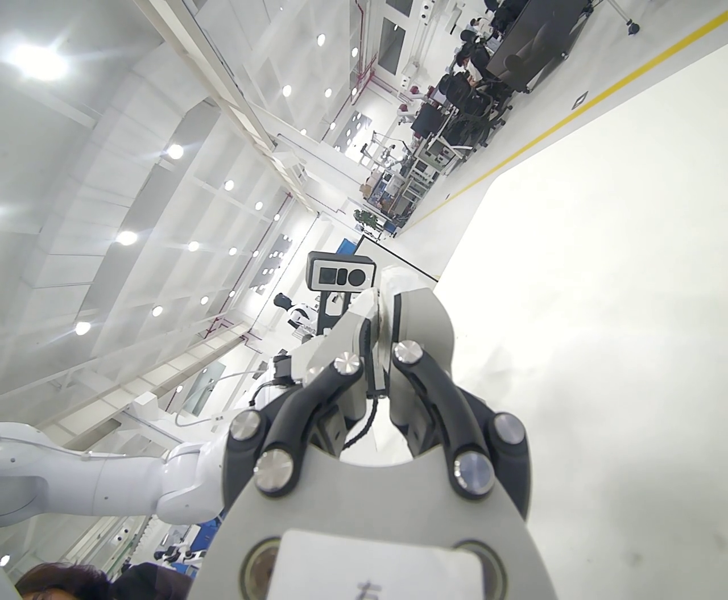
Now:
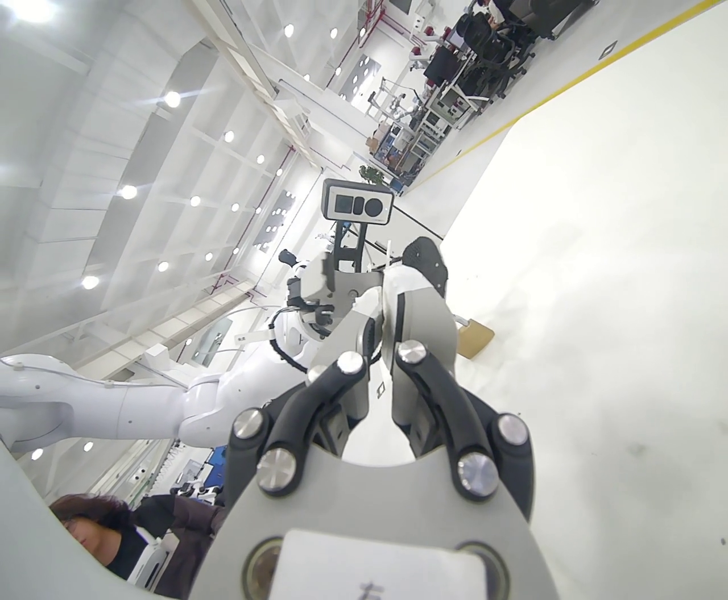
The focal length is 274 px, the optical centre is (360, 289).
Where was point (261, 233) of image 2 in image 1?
[257, 275]
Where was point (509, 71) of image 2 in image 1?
[490, 122]
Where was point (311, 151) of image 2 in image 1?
[308, 197]
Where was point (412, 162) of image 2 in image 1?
[403, 206]
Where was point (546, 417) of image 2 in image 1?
[542, 506]
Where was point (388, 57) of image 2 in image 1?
[378, 113]
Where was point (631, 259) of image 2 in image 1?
[615, 332]
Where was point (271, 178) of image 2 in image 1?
[269, 223]
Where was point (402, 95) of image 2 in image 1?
[392, 146]
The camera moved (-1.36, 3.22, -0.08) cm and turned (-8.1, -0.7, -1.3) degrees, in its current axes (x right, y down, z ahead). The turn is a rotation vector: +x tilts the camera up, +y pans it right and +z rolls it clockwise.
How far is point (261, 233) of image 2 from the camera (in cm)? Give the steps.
Match in image 1: (257, 275)
Lens distortion: small
Without the rotation = (257, 275) rotated by (8.1, 0.7, 1.3) degrees = (260, 233)
Parallax in x = 260 − 261 = -1 px, too small to triangulate
Estimated depth ≈ 685.9 cm
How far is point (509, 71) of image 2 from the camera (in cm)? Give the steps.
Match in image 1: (490, 122)
Lens distortion: too large to triangulate
Estimated depth ≈ 398.9 cm
